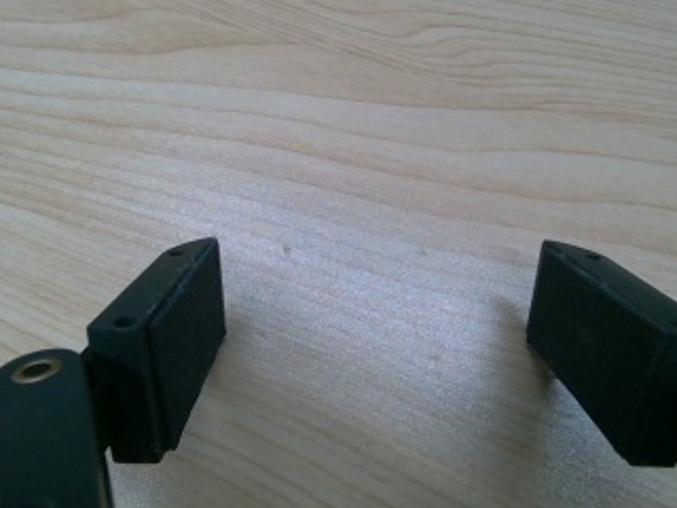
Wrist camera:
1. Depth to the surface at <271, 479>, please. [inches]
It's roughly 5.0 in from the lens.
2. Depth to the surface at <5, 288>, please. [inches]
It's roughly 6.1 in from the lens.
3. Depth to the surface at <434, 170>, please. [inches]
It's roughly 6.5 in from the lens.
